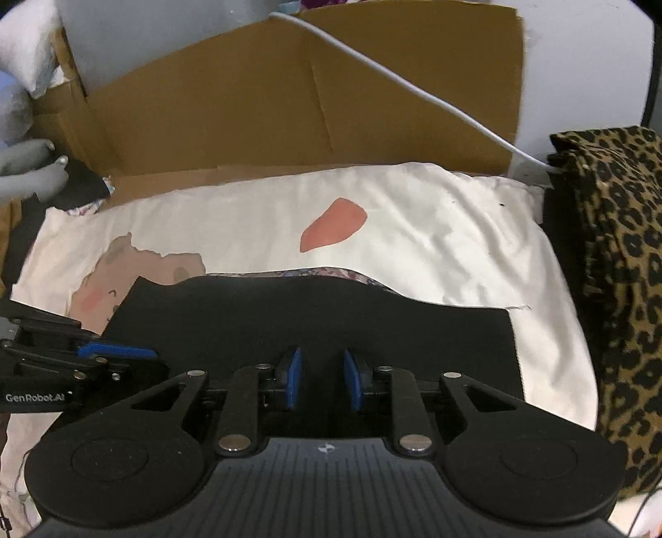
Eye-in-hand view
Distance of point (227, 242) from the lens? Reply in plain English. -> Seen from the camera, point (227, 242) lies at a depth of 30.6 centimetres.
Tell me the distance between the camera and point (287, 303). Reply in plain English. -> The scene depth at point (287, 303) is 16.7 centimetres.
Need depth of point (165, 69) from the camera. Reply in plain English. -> In this image, the depth of point (165, 69) is roughly 34.2 centimetres.
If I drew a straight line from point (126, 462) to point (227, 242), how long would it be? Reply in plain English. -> distance from point (126, 462) to point (227, 242) is roughly 28.1 centimetres
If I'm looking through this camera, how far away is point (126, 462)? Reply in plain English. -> The picture puts point (126, 462) at a depth of 4.3 centimetres.
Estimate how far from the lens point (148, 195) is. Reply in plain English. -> Point (148, 195) appears at a camera distance of 45.4 centimetres.
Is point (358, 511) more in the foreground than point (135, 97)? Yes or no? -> yes
